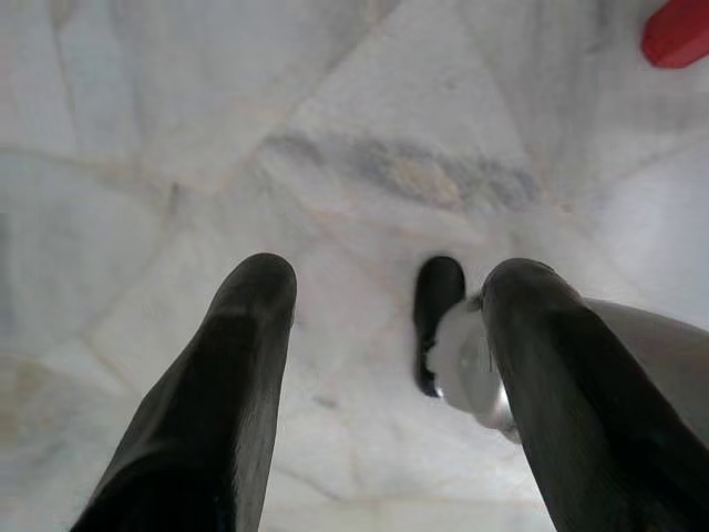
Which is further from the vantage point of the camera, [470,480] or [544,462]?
[470,480]

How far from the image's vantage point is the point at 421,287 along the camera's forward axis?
61.9 centimetres

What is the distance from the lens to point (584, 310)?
0.253 ft

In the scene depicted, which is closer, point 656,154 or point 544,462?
point 544,462

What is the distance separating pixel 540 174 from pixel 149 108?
0.55 metres

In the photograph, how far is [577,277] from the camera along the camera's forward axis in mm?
615

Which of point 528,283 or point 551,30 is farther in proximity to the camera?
point 551,30

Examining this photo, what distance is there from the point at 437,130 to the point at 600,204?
9.59 inches

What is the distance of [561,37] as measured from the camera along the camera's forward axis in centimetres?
59.6

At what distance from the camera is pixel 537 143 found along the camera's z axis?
60.6 cm

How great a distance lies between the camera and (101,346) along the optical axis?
0.66 meters

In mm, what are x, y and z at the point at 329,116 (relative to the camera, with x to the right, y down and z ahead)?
(-39, -206, 620)

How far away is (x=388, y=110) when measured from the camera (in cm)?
61.4

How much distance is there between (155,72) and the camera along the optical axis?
0.63 meters

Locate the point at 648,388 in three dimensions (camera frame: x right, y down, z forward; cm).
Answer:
(4.0, 1.7, 6.2)

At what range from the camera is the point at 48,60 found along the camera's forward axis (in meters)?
0.65

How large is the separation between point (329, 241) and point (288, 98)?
8.10 inches

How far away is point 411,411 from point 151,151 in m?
0.52

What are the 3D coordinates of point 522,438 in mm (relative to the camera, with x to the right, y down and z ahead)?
(31, 33, 86)

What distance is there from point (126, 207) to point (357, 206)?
0.33 m

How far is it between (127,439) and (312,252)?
0.57 m
